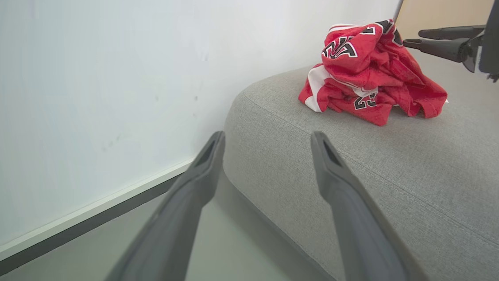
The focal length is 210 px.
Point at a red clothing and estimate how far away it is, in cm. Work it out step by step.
Position in the image: (367, 77)
Endpoints: (367, 121), (390, 19)
Apparent size = sqrt((390 - 367)**2 + (121 - 19)**2) = 105 px
Actual size ~ 15.2 cm
Depth = focal length * actual size / apparent size = 210 * 15.2 / 105 = 30.4 cm
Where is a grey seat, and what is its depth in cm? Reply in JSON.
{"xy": [425, 175], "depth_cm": 28.4}
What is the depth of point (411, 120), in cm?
36.2
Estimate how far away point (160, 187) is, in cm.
55.9
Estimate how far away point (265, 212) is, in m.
0.449
